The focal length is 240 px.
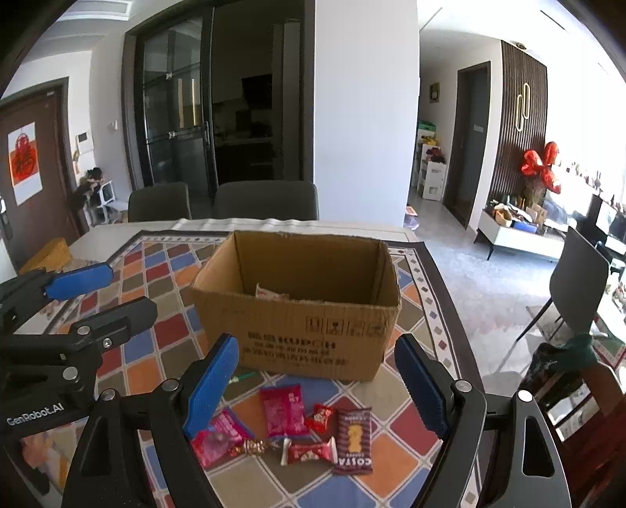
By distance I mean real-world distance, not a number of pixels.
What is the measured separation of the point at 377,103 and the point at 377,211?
2.272 ft

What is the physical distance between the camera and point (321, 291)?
0.403 metres

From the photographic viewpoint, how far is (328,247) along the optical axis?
0.356 meters

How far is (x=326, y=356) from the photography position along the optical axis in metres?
0.276

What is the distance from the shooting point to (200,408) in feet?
0.224

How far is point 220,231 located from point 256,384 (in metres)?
0.533

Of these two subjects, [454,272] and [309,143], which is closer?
[309,143]

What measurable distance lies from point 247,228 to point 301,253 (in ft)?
1.341

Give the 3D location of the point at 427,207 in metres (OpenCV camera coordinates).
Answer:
(1.548, -0.860, 3.040)

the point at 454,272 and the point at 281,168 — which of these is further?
the point at 454,272

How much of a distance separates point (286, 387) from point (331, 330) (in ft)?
0.406

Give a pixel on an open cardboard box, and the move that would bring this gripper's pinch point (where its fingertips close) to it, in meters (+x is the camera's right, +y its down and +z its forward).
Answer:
(313, 332), offset (-0.004, 0.032, 0.122)

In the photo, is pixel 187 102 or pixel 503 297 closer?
pixel 187 102

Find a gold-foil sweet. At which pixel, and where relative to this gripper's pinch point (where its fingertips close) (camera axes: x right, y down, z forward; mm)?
(253, 446), offset (-74, 170, 87)

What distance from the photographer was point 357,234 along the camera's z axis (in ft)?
2.242

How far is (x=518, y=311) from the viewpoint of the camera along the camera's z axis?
1.384 meters

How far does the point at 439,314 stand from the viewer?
42.0cm

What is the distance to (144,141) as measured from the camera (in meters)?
1.391

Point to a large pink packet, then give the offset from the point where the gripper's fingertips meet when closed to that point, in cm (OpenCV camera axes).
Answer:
(284, 410), offset (-4.1, 14.1, 13.3)

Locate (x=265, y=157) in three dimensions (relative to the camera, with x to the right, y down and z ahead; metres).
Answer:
(-0.709, -1.565, 3.074)

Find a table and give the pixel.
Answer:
[98, 235]

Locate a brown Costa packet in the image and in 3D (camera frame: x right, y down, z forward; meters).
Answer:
(353, 442), at (0.044, 0.207, 0.232)
